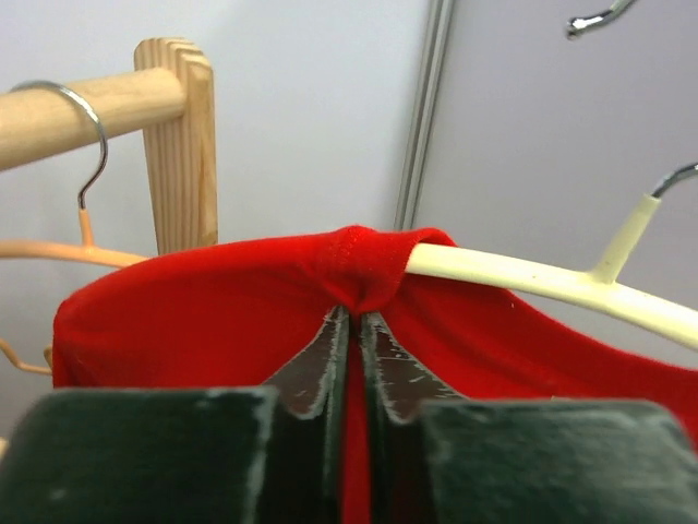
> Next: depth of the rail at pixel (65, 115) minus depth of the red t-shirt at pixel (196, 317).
27mm
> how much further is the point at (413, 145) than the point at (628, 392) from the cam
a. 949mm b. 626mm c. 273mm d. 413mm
b.
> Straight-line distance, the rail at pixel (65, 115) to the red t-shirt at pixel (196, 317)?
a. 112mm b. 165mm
a.
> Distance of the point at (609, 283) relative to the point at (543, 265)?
17mm
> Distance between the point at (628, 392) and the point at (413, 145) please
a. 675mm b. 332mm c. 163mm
a.
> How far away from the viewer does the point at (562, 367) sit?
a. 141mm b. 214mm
a.
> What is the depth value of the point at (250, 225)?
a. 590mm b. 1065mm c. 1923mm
a.
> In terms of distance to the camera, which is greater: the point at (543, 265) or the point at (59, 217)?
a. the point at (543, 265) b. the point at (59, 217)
b.
